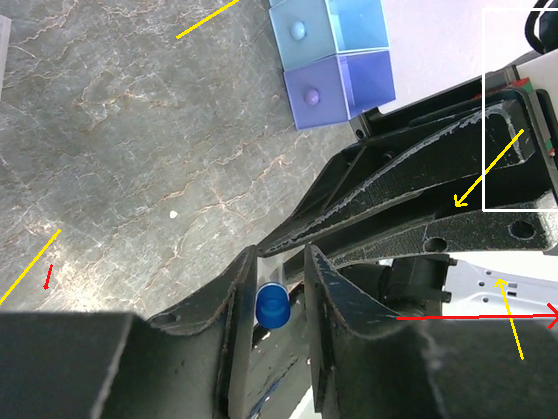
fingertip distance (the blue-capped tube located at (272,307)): 1 in.
